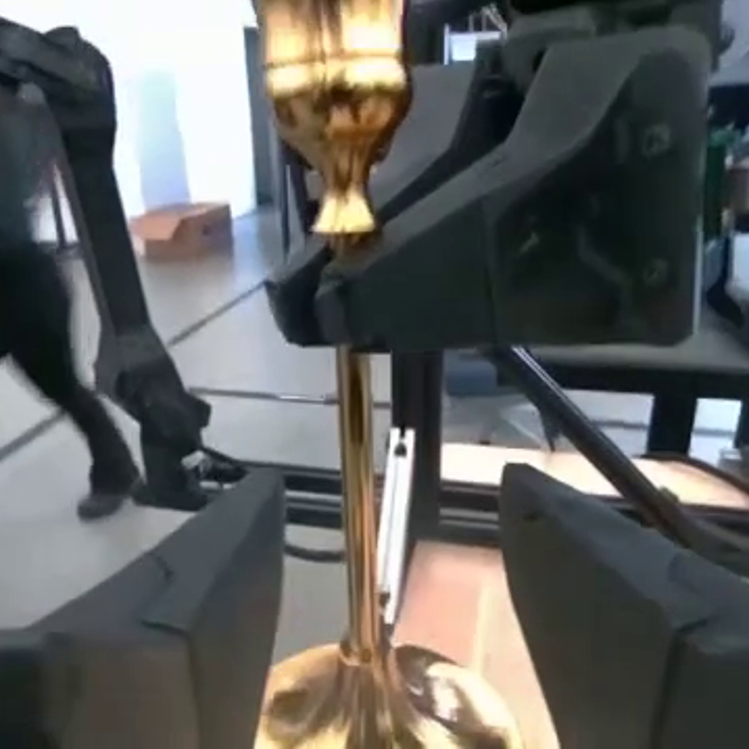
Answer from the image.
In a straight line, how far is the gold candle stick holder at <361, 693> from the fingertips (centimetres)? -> It's 3.5 centimetres.
